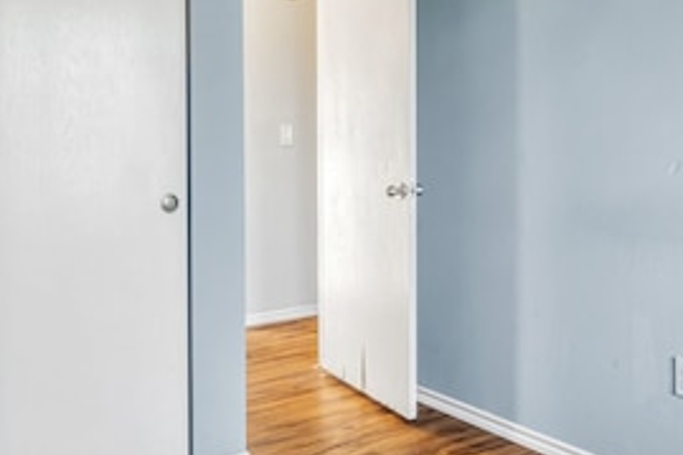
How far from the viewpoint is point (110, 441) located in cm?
225

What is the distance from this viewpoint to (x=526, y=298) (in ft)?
8.83

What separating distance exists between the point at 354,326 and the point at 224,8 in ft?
4.99

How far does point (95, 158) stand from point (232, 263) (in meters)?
0.58

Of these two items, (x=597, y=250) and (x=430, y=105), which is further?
(x=430, y=105)

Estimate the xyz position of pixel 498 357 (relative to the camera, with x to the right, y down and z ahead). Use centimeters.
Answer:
(61, 49, 283)

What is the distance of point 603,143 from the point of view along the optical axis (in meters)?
2.36

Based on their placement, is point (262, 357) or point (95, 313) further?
point (262, 357)

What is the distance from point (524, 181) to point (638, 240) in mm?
497

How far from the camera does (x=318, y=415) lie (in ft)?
9.80

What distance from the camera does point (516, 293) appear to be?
2.73 metres

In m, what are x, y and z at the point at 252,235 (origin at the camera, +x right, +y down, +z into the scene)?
(-0.54, 0.03, 4.35)

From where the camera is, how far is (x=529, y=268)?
8.75ft

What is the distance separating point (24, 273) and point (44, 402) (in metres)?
0.38

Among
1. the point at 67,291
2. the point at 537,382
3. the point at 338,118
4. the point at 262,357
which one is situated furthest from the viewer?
the point at 262,357

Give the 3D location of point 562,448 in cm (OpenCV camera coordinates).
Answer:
(77, 76, 260)

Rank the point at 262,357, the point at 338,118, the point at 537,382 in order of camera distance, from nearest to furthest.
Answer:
the point at 537,382 → the point at 338,118 → the point at 262,357

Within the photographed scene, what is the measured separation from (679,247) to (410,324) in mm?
1032

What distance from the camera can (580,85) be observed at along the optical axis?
2.41 metres

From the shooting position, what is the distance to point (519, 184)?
105 inches

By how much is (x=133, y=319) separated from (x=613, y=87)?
5.60 ft

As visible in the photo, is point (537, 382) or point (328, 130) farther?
point (328, 130)

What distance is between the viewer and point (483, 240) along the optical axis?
2856mm
